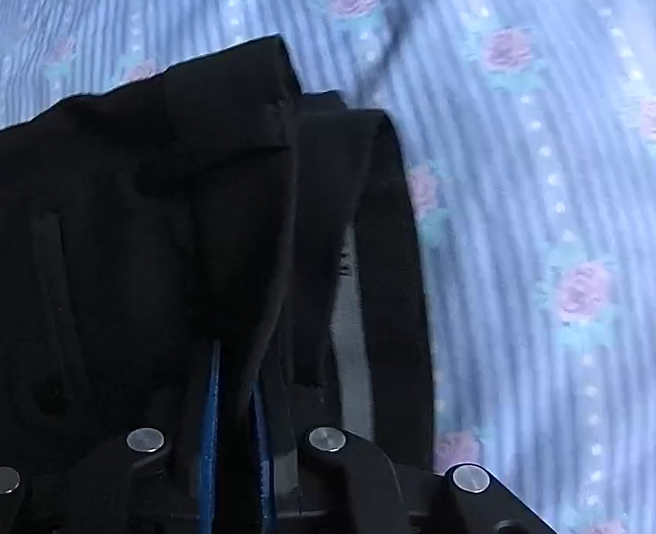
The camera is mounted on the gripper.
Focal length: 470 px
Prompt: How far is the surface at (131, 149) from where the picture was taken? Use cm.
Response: 14.9

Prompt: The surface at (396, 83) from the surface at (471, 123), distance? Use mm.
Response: 32

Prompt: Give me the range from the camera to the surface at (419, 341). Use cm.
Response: 13.4

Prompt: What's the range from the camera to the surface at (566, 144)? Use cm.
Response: 14.5

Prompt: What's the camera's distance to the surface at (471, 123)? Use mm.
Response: 154

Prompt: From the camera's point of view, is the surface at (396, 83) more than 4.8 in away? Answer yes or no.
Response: yes

